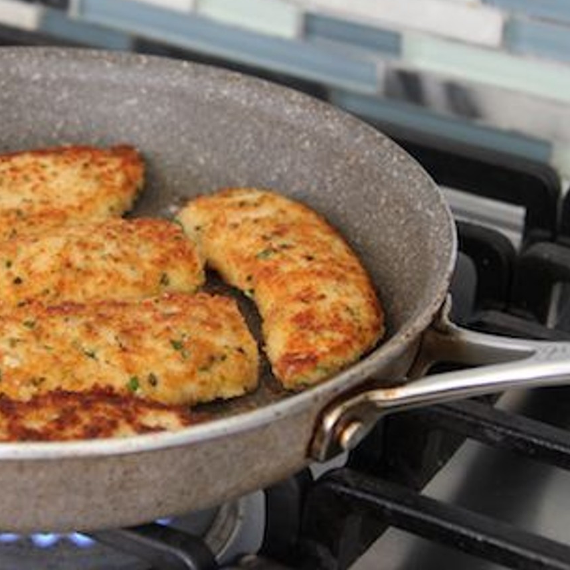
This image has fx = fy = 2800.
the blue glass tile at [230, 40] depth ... 1.4 m
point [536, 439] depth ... 1.1 m
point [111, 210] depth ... 1.2 m
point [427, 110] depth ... 1.3 m
